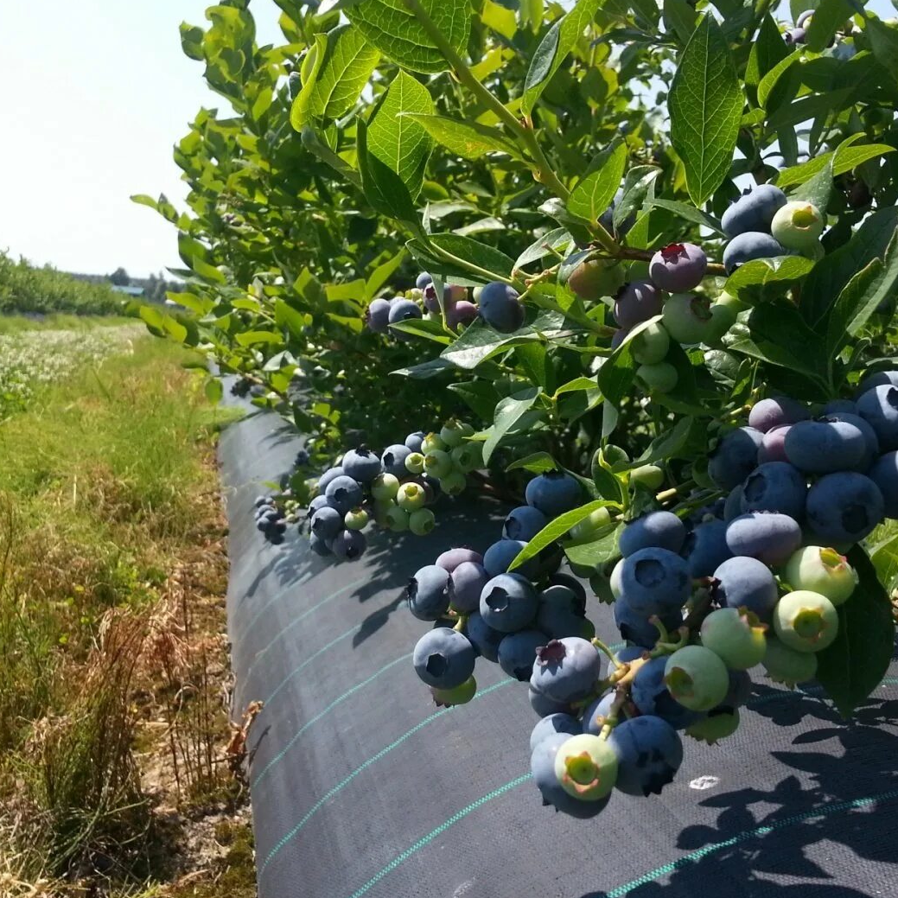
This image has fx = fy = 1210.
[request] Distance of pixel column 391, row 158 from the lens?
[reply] 0.323 metres
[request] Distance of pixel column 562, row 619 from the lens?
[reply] 0.303 metres
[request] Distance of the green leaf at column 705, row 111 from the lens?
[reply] 0.289 metres
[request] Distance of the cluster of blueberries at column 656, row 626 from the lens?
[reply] 0.257 metres
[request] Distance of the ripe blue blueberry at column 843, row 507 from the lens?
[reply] 0.245 metres
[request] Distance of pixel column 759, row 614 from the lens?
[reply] 0.241 metres
